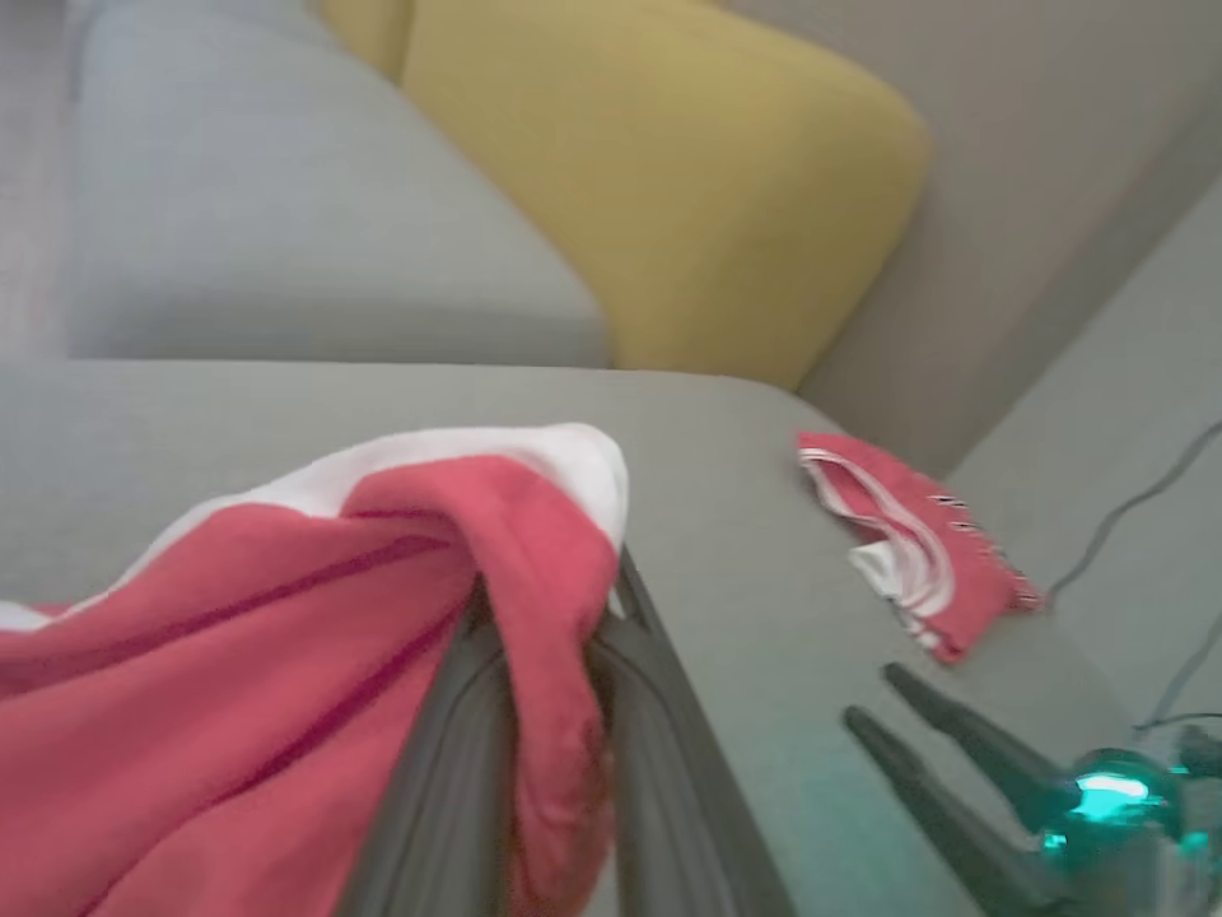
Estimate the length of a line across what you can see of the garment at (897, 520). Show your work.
Actual size ≈ 19.3 cm
Edge pixels: (826, 434), (986, 628)
Size in the image = sqrt((986 - 826)^2 + (628 - 434)^2) = 251 px
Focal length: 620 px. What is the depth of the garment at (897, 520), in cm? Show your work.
Depth = focal length * actual size / size in the image = 620 * 19.3 / 251 = 47.7 cm
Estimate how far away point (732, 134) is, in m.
0.700
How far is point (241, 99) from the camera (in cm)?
87.0
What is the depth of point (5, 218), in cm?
109.4
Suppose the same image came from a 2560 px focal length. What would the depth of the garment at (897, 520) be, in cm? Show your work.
Depth = focal length * actual size / size in the image = 2560 * 19.3 / 251 = 196.8 cm
